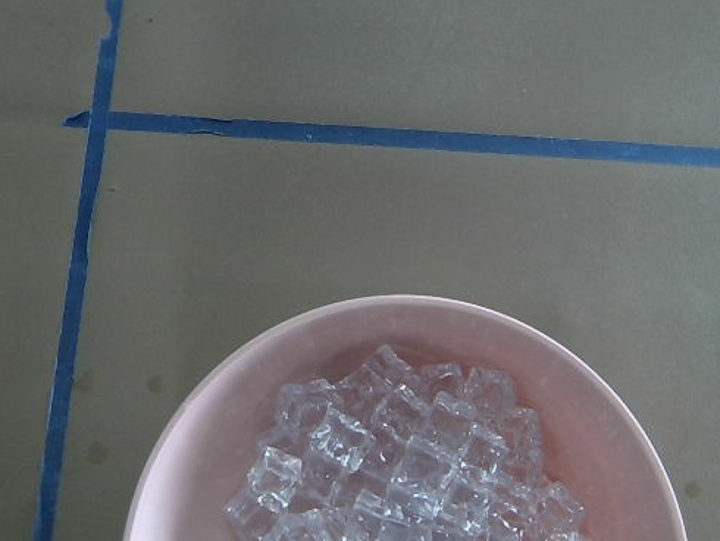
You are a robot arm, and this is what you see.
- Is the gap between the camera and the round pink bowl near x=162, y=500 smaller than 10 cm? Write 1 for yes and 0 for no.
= 0
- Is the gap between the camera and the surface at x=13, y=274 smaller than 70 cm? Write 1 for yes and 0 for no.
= 1
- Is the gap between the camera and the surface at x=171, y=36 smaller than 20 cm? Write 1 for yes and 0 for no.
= 0
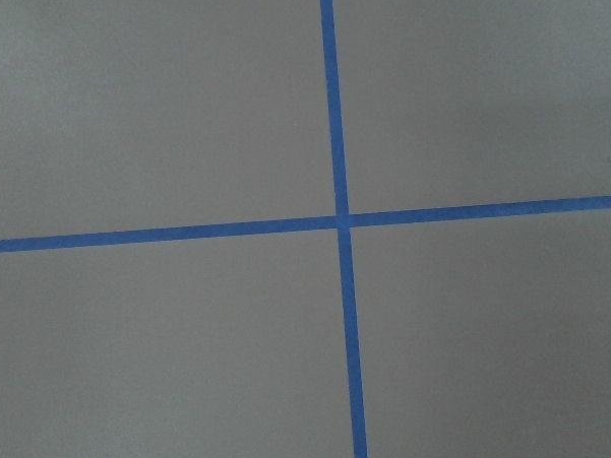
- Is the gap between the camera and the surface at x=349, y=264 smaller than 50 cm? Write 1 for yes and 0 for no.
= 1
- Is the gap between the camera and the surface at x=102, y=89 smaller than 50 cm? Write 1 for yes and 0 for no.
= 1
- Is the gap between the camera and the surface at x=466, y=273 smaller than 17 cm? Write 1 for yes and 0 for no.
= 0
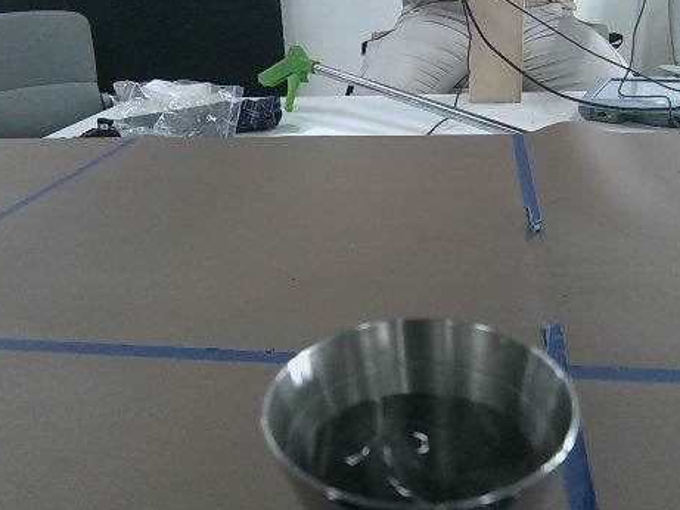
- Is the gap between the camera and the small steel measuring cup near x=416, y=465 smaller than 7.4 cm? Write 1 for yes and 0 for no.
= 0
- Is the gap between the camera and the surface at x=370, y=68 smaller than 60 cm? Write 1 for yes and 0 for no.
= 0
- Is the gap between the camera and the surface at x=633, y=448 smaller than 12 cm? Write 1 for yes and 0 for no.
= 0
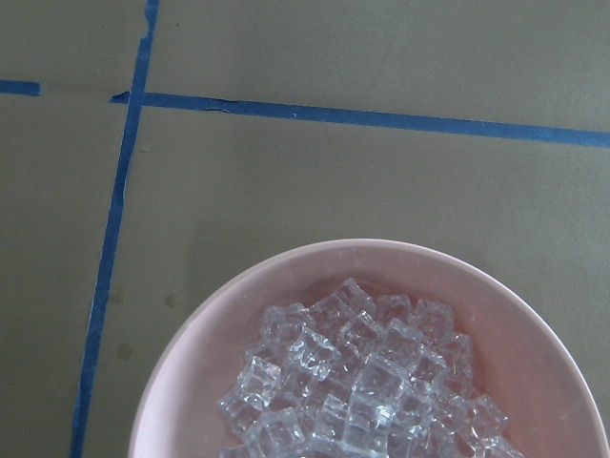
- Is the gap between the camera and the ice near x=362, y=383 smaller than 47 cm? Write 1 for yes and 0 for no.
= 1
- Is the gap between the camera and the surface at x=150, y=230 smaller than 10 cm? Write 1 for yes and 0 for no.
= 0
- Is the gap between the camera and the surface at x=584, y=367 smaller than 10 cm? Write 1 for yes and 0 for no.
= 0
